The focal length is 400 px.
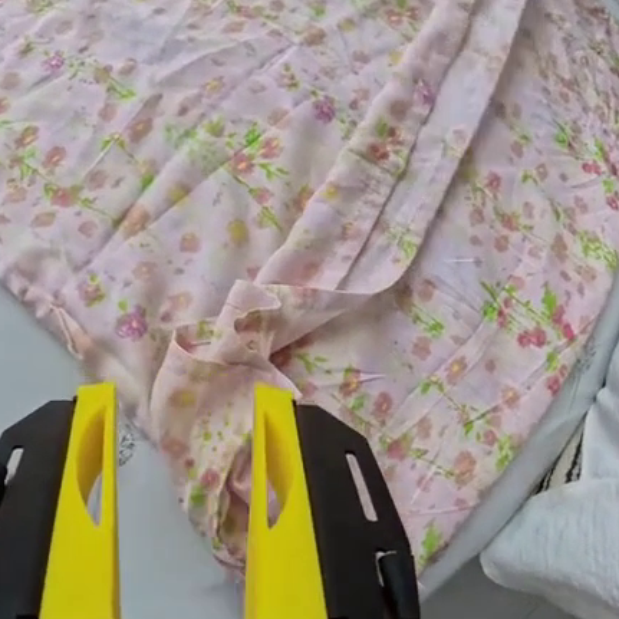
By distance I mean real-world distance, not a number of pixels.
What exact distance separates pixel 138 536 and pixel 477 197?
12.15 inches

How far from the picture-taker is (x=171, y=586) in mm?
199

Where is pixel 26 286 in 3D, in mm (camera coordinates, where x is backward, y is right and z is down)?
(-187, -153, -19)

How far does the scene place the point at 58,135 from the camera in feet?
0.66

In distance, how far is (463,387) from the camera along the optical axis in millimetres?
252

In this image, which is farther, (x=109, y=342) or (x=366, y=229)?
(x=366, y=229)

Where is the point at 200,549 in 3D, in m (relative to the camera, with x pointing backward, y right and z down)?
(-0.208, -0.060, 0.144)

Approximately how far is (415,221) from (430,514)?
18.2cm

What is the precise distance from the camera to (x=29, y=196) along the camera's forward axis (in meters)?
0.19

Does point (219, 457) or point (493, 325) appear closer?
point (219, 457)

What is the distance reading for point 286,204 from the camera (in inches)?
9.11

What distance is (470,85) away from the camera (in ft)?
0.91

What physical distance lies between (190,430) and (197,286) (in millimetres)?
78

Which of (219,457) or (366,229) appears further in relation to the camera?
(366,229)

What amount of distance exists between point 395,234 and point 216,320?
4.71 inches

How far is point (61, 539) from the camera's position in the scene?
56 mm

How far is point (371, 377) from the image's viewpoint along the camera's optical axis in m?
0.24

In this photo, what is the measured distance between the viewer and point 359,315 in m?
0.24

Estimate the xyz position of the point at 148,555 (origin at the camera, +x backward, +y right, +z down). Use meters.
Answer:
(-0.198, -0.091, 0.147)

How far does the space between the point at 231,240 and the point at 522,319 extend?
0.20 metres

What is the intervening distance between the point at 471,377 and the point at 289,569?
0.22 m
